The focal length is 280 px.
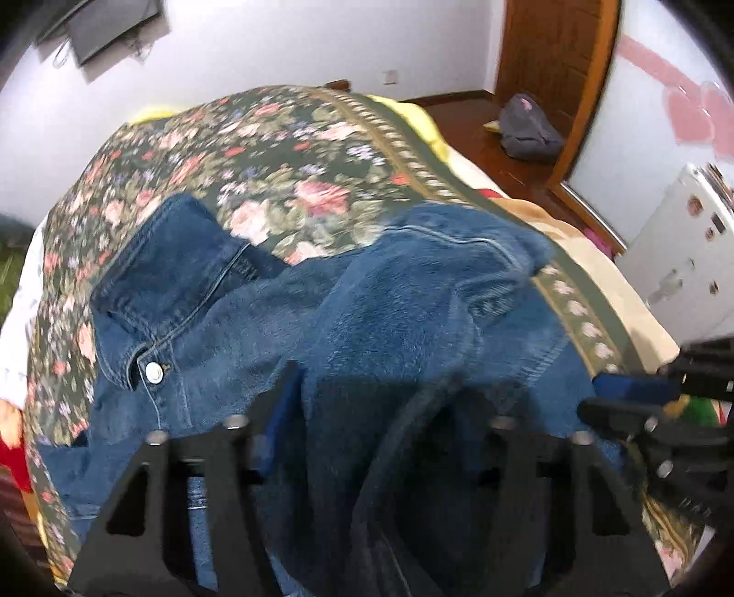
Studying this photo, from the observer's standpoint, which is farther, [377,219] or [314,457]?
[377,219]

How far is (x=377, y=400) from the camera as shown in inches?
4.10

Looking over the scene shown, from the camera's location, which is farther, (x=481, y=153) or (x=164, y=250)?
(x=481, y=153)

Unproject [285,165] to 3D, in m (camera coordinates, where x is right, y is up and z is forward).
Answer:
(-0.089, 0.141, 0.273)

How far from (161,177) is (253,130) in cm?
21.3

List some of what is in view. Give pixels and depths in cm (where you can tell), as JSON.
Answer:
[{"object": "flowered bedspread", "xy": [284, 151], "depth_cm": 29.1}, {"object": "grey bag", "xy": [527, 128], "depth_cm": 106.3}, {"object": "brown door", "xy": [550, 50]}, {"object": "white cabinet", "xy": [679, 257]}, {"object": "blue denim jacket", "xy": [238, 349], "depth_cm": 16.4}]

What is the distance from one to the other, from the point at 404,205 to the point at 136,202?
466 millimetres

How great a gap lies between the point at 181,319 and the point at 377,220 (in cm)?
17.2

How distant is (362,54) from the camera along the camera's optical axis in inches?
42.22

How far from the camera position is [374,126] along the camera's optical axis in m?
0.31

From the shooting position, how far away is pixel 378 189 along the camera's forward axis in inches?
10.27

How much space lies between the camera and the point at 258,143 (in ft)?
1.00

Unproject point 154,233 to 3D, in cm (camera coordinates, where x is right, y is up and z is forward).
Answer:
(-15.7, 4.5, 16.1)

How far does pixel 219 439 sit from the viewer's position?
0.07 m

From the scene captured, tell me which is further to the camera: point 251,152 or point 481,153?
point 481,153

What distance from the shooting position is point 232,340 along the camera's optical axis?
0.547 ft

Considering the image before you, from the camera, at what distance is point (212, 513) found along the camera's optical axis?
0.04 m

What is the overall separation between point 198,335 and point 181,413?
0.06 meters
